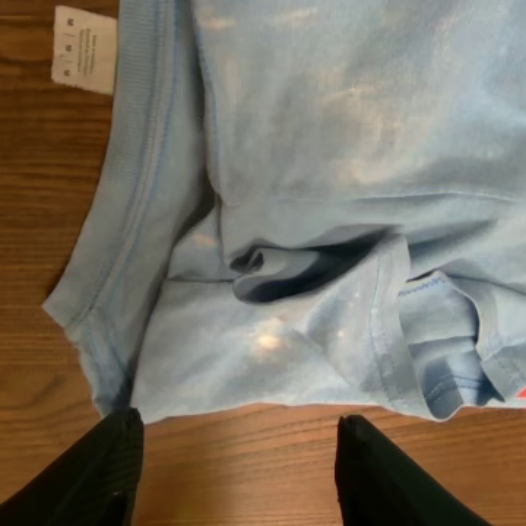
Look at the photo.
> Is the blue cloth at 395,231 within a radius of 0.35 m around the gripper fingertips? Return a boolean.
true
